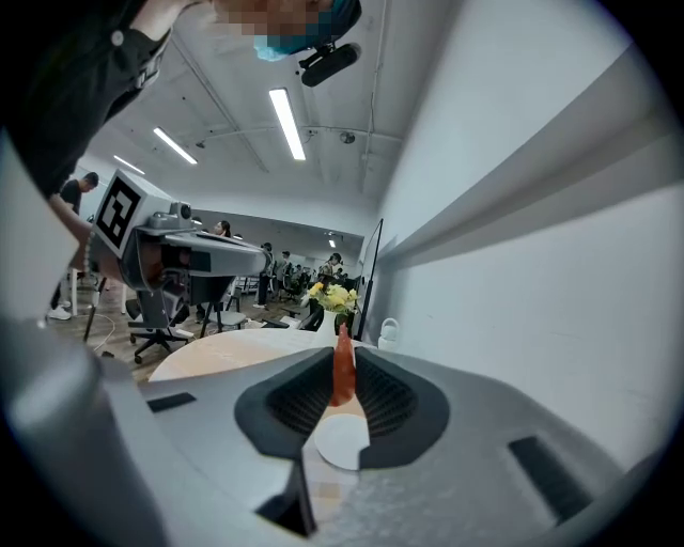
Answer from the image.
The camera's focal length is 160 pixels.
From the viewpoint of this photo, the point at (271, 146) is 2.59 m away.
Depth comparison of the point at (419, 151) and the point at (246, 261): the farther is the point at (419, 151).
Seen from the camera, the point at (378, 177) lies at a depth of 2.64 m.
The depth gap between the point at (388, 199) and the farther point at (321, 221) is 1.14 m.
Judging by eye, the point at (478, 157) is 0.38 m from the camera.
A straight line from the point at (478, 157) to the point at (419, 151) would be 0.86 m long.
